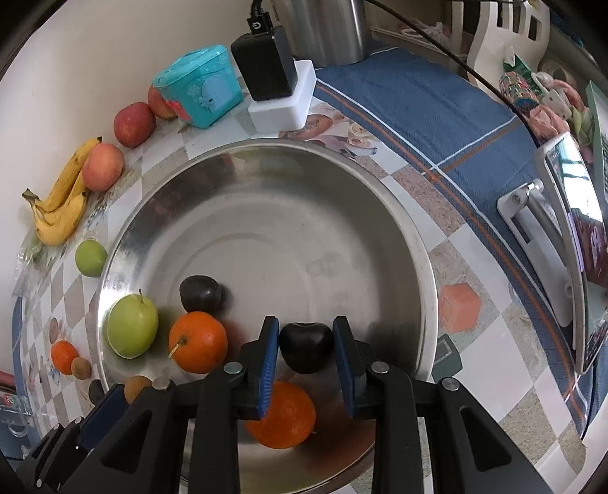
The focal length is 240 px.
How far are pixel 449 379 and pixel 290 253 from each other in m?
0.118

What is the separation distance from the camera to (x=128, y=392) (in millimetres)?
97

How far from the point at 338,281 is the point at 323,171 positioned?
0.224ft

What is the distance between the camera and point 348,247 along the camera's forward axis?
14.2cm

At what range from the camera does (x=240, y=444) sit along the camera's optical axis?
0.106 m

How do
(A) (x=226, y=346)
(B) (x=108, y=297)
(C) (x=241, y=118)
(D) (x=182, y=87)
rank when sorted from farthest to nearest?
(C) (x=241, y=118) > (D) (x=182, y=87) > (B) (x=108, y=297) > (A) (x=226, y=346)

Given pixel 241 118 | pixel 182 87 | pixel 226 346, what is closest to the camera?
pixel 226 346

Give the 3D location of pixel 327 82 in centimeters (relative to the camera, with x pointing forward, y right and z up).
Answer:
(23.8, 2.9, 20.2)

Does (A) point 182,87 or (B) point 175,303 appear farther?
(A) point 182,87

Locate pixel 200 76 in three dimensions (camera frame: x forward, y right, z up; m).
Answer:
(0.187, -0.109, 0.185)

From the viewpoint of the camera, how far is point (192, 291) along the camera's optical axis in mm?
134

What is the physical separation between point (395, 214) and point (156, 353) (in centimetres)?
18.8

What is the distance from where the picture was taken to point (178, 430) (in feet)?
0.166

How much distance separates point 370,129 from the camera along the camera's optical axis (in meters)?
0.188

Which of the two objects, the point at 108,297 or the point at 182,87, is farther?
the point at 182,87

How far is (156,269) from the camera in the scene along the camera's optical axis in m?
0.171

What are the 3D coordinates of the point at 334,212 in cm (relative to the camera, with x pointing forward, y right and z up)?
(14.9, 1.9, 2.2)

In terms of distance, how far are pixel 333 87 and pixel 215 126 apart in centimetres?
14.5

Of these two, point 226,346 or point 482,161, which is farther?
point 482,161

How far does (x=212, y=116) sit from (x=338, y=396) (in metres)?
0.297

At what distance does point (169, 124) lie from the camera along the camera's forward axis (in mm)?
285

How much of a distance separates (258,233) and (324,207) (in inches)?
1.94

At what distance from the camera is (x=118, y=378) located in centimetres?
11.7
